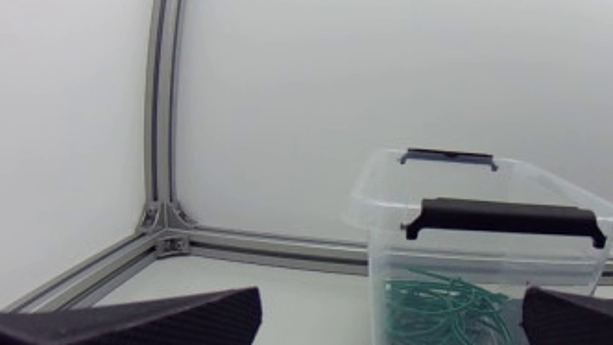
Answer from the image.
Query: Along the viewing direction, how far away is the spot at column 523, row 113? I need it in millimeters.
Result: 554 millimetres
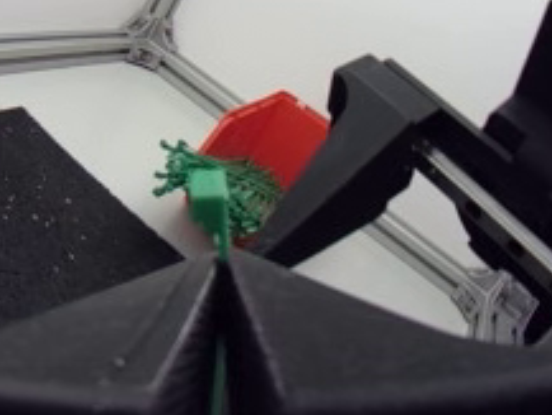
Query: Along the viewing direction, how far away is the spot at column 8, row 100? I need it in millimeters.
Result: 618 millimetres
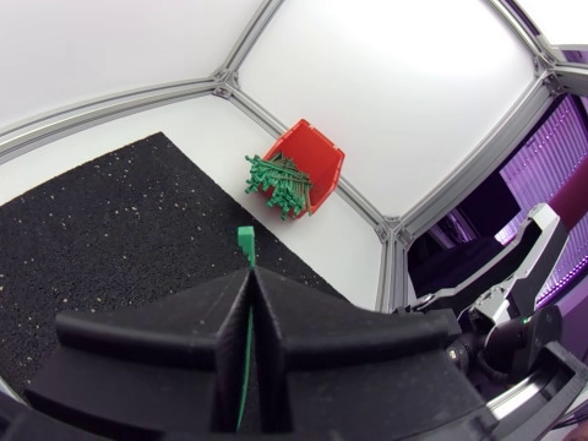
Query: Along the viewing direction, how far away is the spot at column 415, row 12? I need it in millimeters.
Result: 528 millimetres
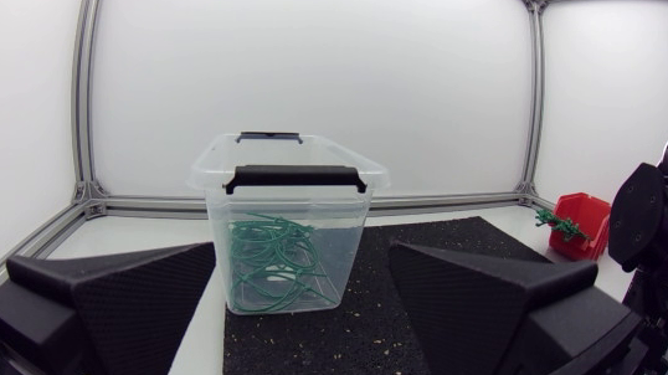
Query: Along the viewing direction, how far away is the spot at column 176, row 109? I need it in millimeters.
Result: 520 millimetres
